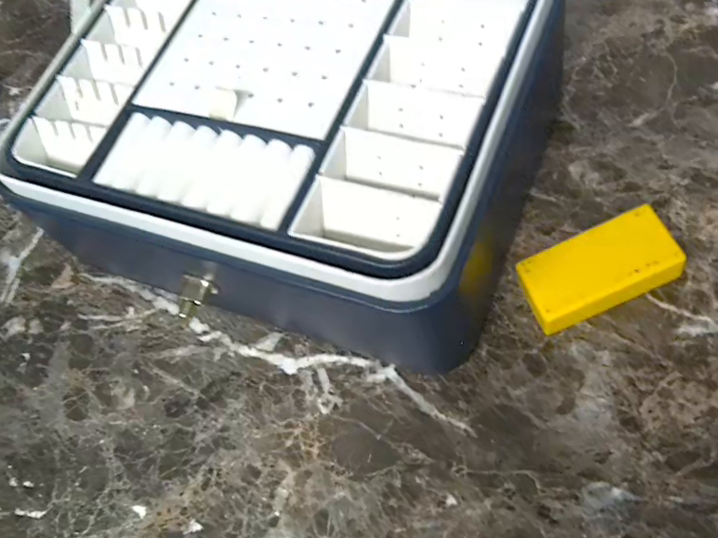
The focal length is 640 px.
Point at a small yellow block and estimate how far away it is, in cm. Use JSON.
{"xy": [621, 258], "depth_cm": 25.5}
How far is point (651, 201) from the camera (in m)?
0.277
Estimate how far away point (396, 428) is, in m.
0.266
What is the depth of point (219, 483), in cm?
27.7
